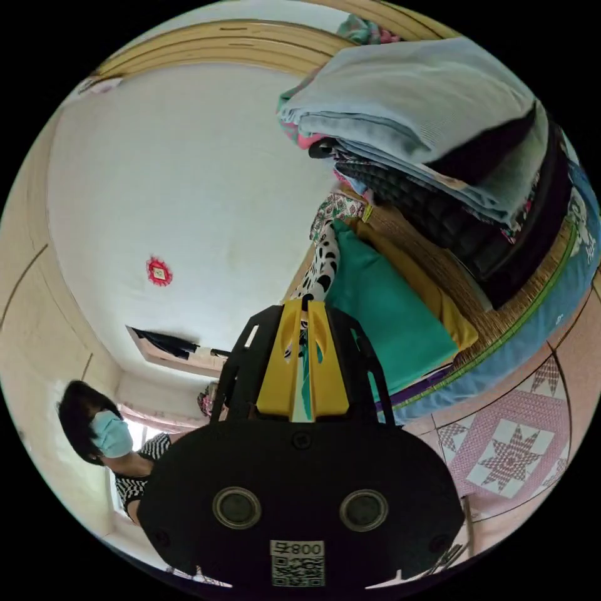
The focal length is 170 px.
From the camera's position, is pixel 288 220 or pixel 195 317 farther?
pixel 195 317

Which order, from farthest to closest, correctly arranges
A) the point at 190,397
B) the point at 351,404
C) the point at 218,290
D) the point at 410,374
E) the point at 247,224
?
the point at 190,397
the point at 218,290
the point at 247,224
the point at 410,374
the point at 351,404

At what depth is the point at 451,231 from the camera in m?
0.136

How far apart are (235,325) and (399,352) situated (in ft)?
5.754

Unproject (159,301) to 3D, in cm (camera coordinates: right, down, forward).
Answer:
(-140.6, -4.5, 140.2)

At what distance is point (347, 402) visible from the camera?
61mm

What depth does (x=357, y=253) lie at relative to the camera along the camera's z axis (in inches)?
12.90

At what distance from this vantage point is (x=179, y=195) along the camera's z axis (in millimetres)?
810

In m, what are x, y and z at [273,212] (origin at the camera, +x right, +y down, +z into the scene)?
(-0.175, -0.580, 0.995)

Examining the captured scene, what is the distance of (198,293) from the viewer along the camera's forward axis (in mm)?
1401

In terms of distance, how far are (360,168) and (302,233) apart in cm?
92.0

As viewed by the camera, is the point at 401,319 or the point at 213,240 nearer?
the point at 401,319

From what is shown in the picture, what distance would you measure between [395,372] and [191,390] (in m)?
4.118

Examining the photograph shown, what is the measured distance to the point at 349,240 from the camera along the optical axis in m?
0.342

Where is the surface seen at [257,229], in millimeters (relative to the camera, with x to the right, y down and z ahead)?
(-287, -500, 1065)

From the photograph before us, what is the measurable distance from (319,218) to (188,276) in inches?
43.94

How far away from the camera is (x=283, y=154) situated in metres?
0.740

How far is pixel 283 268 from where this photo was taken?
4.307 feet

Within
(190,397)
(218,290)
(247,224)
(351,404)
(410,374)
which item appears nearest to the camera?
(351,404)

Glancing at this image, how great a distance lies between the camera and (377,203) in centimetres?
49.9

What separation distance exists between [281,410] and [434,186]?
24.2cm

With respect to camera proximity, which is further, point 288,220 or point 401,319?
point 288,220

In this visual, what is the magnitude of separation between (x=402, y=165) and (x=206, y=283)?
4.899 feet
